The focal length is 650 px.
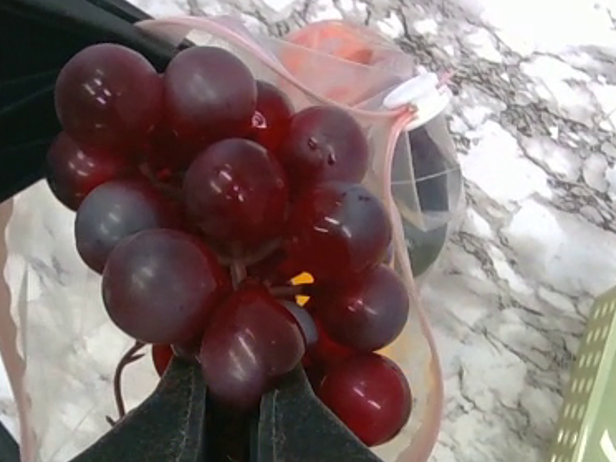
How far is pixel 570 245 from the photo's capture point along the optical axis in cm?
41.5

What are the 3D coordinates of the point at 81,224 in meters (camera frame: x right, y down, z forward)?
(-0.043, -0.001, 0.121)

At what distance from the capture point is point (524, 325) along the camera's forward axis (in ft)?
1.334

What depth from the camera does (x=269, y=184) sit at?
12.1 centimetres

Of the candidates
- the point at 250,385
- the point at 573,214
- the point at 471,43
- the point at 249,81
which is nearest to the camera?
the point at 250,385

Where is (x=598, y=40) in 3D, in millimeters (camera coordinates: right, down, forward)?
(191, -125, 444)

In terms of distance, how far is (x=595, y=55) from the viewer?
1.451 feet

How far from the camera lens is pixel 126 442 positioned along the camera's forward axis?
0.084 metres

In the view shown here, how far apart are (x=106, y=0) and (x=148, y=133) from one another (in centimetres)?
4.9

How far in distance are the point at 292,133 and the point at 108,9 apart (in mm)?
58

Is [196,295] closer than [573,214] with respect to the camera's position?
Yes

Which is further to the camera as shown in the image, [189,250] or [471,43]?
[471,43]

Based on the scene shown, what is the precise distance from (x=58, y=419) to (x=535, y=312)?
316 mm

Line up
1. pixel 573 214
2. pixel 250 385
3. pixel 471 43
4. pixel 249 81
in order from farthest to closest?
1. pixel 471 43
2. pixel 573 214
3. pixel 249 81
4. pixel 250 385

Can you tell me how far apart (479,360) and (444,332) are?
0.089 feet

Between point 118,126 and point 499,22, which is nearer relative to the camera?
point 118,126

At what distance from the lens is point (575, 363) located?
1.292 ft

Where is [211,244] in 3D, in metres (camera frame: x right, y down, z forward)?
(-0.019, 0.003, 0.123)

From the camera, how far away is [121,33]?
15.0 centimetres

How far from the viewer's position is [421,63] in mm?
453

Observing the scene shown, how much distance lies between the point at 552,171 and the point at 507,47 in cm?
9.1

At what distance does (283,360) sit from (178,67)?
0.060 meters

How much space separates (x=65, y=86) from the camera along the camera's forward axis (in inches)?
4.66
